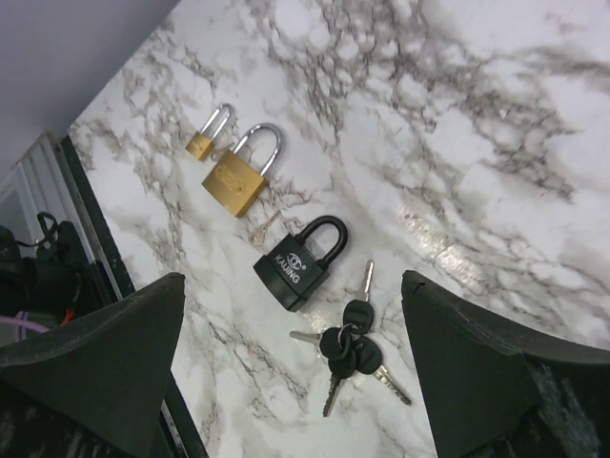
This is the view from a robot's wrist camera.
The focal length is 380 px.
**Question:** Distance of the point at (x=267, y=255) from the lens?
**Answer:** 37.4 centimetres

**Question:** Depth reading at the point at (x=427, y=377)?
**Answer:** 11.8 centimetres

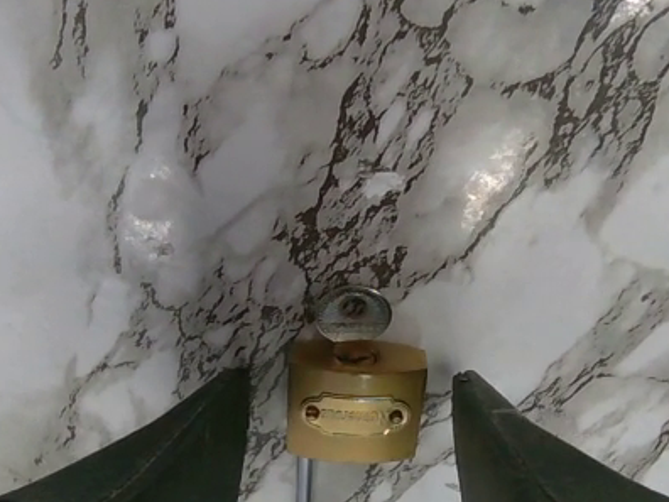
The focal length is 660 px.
**Question:** Distance of the point at (x=551, y=186) from the lens?
**Answer:** 13.3 centimetres

**Question:** Depth reading at the point at (x=377, y=300)?
**Answer:** 14.2 centimetres

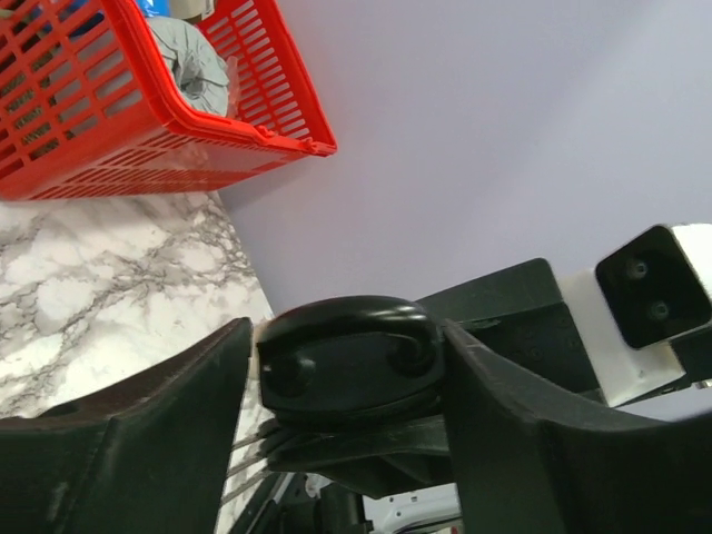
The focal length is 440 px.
**Question:** Distance of the point at (x=635, y=356) from the lens?
**Answer:** 18.0 centimetres

**Question:** Depth reading at the point at (x=514, y=231)?
**Answer:** 73.8 centimetres

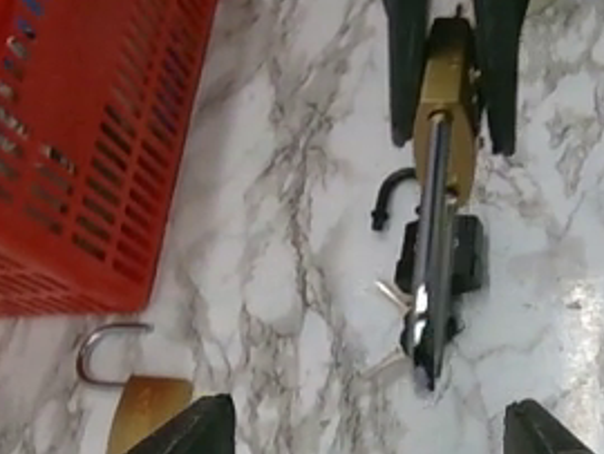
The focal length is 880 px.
**Question:** Distance of the point at (x=345, y=41) from the lens?
**Answer:** 74.0 centimetres

**Question:** Depth reading at the point at (x=166, y=204)?
**Answer:** 73.0 centimetres

